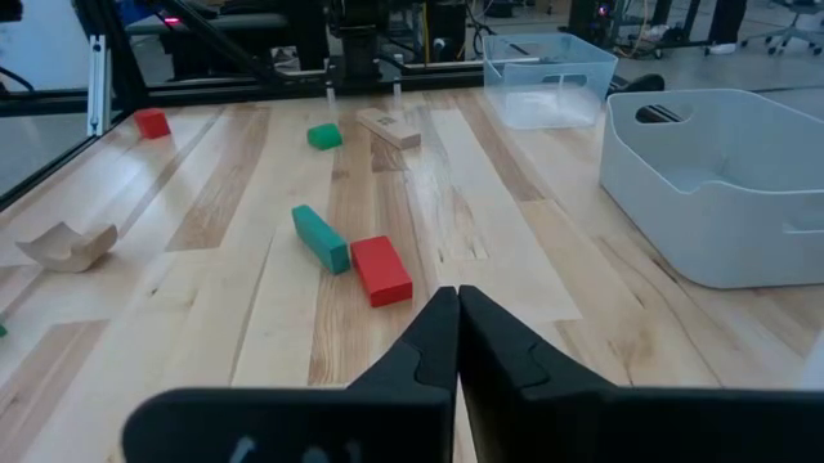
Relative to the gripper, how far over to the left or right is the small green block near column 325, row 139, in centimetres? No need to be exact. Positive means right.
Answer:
-12
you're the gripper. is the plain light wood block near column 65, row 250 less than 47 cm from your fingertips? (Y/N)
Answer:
Y.
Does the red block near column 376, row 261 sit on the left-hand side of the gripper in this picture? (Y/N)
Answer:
Y.
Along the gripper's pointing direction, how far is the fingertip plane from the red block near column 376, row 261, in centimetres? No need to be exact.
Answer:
18
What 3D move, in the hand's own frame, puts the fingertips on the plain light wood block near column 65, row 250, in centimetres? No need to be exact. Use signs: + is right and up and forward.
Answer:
(-29, -7, 20)
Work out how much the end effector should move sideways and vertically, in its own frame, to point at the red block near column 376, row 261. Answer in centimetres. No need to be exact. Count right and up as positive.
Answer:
(-4, -7)
